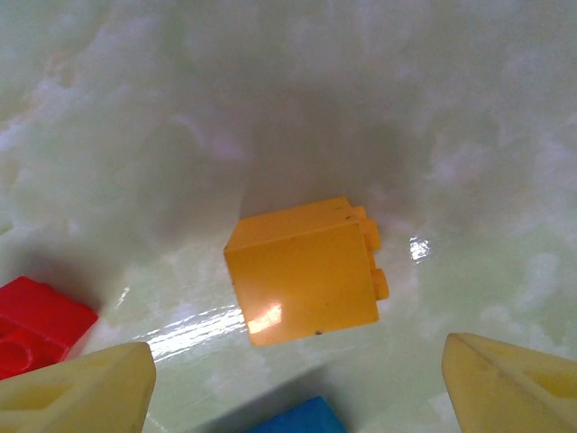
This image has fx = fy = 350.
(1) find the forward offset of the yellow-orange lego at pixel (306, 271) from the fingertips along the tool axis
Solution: 1.2 centimeters.
